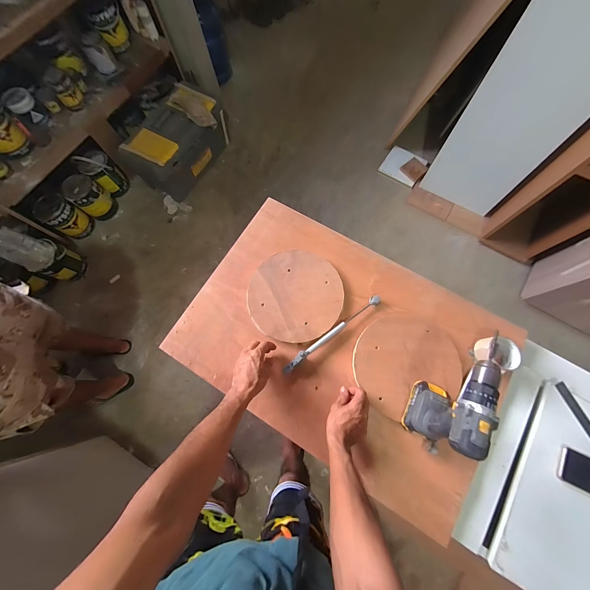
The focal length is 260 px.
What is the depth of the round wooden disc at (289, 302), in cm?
72.8
